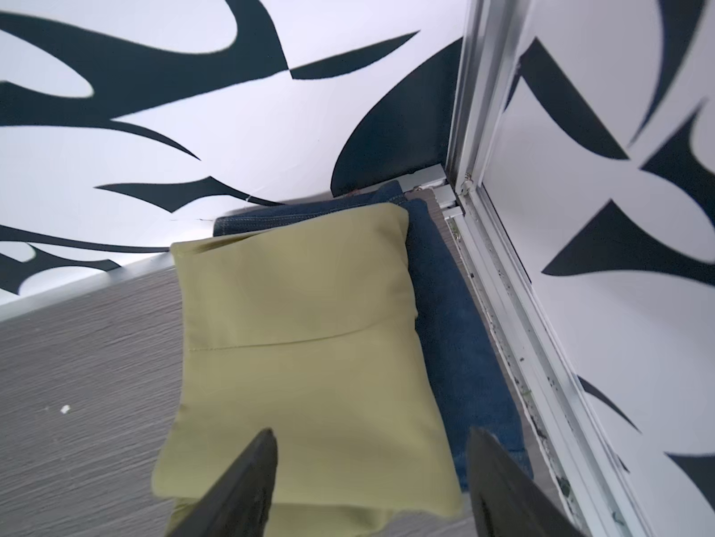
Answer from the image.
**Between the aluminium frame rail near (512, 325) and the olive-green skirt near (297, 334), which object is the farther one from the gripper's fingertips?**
aluminium frame rail

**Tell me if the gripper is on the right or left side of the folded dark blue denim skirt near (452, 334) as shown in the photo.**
left

